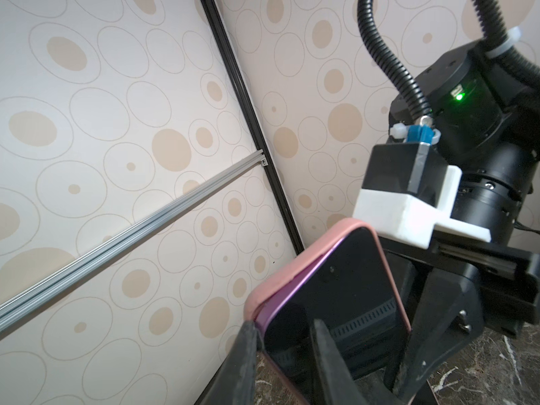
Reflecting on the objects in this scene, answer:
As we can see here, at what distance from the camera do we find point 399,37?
0.51 meters

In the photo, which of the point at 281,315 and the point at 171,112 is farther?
the point at 171,112

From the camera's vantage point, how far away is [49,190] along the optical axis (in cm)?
44.2

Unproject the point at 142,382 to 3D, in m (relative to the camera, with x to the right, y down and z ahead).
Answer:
(-0.287, 0.383, 0.533)

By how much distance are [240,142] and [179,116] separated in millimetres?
221

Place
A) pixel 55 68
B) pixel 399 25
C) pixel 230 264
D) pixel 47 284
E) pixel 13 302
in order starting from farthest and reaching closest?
1. pixel 230 264
2. pixel 399 25
3. pixel 55 68
4. pixel 47 284
5. pixel 13 302

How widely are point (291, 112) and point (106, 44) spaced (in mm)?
492

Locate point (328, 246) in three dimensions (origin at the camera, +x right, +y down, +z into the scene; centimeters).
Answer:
(2.6, 1.8, 9.9)

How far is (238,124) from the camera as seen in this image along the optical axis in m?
0.81

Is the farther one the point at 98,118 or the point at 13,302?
the point at 98,118

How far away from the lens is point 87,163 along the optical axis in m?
0.49

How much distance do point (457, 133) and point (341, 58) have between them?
54.3 cm

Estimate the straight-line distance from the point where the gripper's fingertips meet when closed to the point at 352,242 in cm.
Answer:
4.8

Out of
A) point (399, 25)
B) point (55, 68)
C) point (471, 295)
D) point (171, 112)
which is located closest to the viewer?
point (471, 295)

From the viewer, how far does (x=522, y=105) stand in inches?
6.10

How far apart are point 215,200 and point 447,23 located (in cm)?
69.4

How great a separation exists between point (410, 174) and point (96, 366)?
0.64 m

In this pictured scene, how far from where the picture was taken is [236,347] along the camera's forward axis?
76 millimetres

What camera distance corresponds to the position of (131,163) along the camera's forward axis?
548 mm

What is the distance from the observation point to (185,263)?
62.7 cm

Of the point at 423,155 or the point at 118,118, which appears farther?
the point at 118,118

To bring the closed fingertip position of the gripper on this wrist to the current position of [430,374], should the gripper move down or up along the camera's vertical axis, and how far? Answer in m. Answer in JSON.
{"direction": "down", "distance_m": 0.055}

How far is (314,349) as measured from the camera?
0.253 feet

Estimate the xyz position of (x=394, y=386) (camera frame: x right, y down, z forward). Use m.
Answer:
(0.078, 0.107, 0.137)

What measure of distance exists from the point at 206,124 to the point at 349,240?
2.267 ft

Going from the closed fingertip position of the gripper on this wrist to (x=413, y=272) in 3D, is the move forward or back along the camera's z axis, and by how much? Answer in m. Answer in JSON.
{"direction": "forward", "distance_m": 0.060}

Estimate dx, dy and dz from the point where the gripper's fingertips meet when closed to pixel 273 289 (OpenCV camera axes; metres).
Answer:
(-0.003, -0.017, 0.002)
